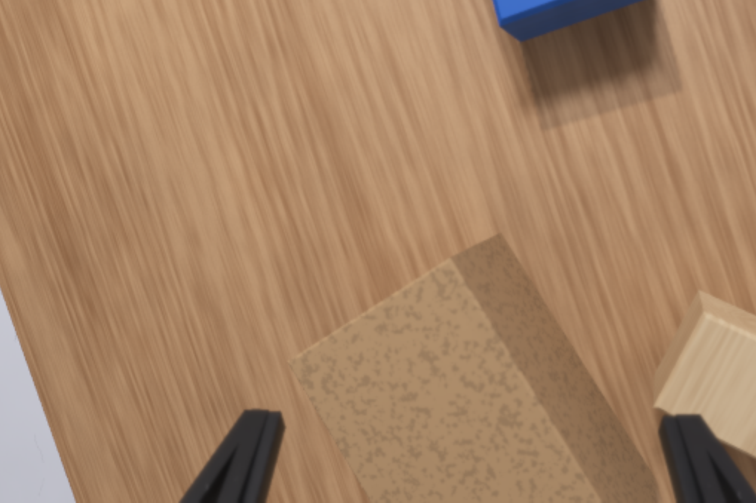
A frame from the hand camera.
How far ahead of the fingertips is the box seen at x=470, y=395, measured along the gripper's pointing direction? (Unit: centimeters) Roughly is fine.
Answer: About 3 cm.
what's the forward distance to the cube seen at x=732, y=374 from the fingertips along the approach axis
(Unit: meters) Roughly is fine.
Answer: About 0.04 m.
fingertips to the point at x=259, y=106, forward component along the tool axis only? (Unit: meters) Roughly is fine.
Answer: About 0.14 m.
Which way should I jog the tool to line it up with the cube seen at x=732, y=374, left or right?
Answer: Right.
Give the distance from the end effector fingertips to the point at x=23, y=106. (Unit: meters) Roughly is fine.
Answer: About 0.26 m.
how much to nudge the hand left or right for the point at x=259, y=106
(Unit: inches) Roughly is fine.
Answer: Left 3 in.
